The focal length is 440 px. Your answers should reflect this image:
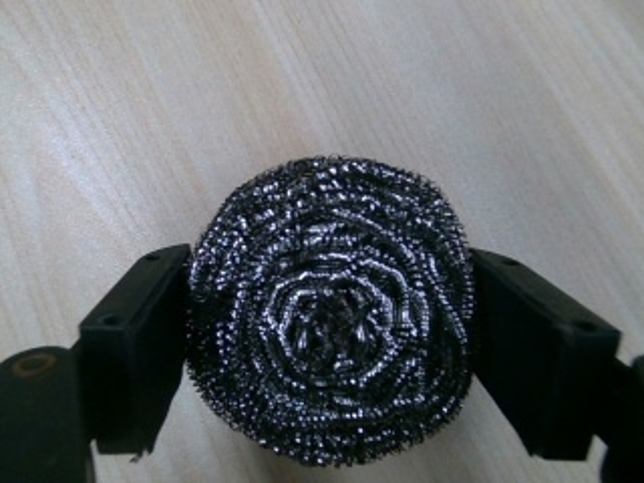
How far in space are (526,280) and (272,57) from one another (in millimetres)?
83

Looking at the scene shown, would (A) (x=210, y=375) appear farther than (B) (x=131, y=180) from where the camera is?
No

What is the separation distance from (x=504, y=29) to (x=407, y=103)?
0.033m

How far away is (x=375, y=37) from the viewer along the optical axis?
11.9cm

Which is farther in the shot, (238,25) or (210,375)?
(238,25)

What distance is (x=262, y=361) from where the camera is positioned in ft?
0.241

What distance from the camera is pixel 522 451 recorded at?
11.7 centimetres

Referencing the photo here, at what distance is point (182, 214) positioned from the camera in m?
0.114

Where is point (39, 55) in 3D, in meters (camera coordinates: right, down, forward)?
(-0.078, -0.051, 0.113)

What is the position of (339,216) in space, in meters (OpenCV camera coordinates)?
(0.002, -0.004, 0.069)

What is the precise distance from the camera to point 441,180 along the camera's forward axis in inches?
4.65

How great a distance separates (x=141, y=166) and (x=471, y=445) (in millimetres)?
113

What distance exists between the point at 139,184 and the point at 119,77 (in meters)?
0.030

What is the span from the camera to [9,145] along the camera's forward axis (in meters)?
0.112

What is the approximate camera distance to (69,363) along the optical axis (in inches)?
2.36

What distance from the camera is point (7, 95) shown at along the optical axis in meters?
0.112

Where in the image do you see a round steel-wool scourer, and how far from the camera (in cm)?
(331, 320), 7.1 cm
